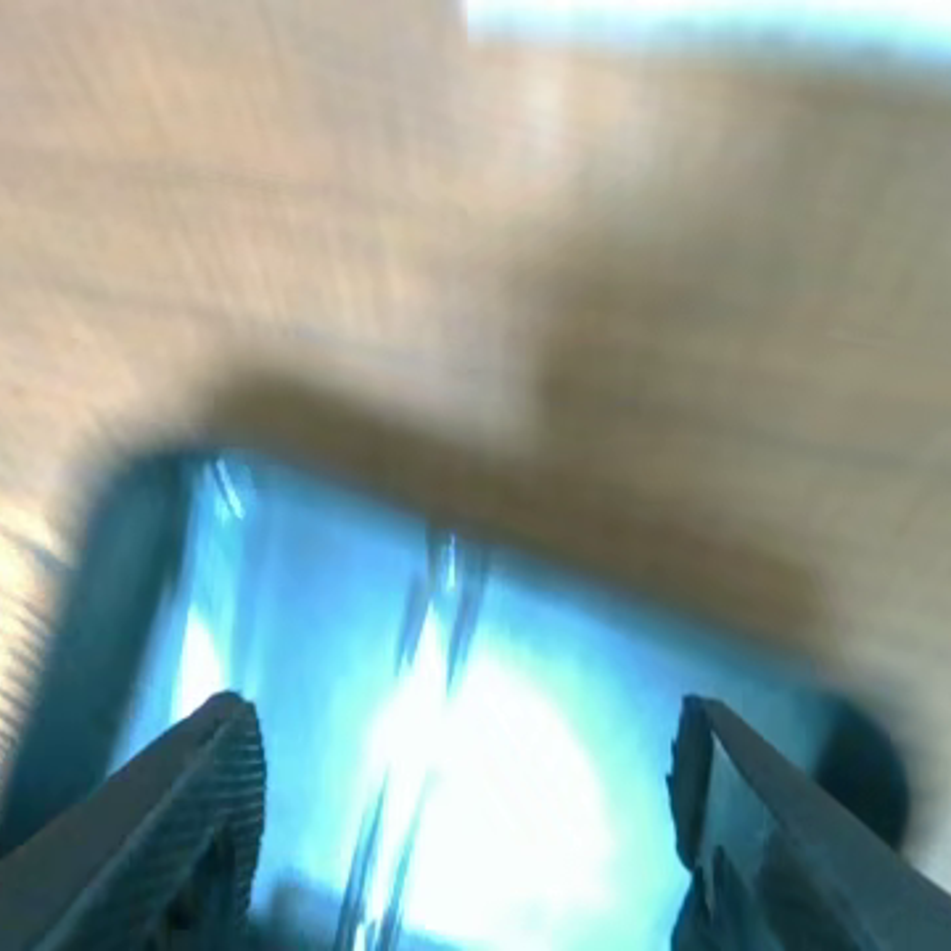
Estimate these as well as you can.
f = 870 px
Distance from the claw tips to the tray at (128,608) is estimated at 6 in.
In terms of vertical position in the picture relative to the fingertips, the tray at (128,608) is further up.
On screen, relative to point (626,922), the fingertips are higher.
